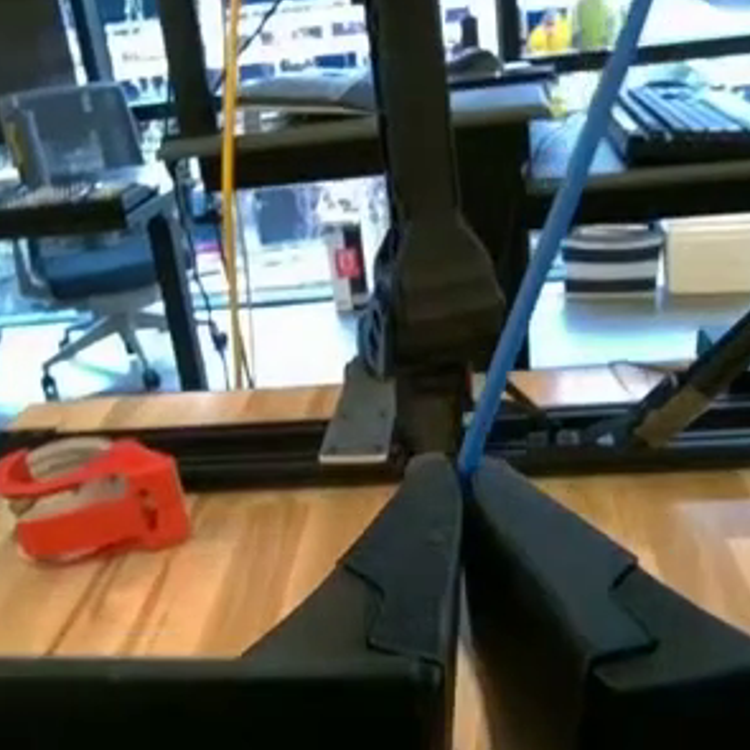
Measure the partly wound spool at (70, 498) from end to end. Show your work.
Actual size ≈ 11.1 cm
Opposite edges: (6, 507), (178, 485)
Size in the image = √((178 - 6)² + (507 - 485)²) = 173 px
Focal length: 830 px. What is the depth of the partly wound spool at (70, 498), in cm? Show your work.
Distance from the camera = focal length × actual size / size in the image = 830 × 11.1 / 173 = 53.3 cm
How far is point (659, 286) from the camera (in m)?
3.06
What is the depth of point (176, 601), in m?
0.50
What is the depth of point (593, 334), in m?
2.73
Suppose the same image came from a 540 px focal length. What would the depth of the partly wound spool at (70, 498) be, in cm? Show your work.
Distance from the camera = focal length × actual size / size in the image = 540 × 11.1 / 173 = 34.6 cm
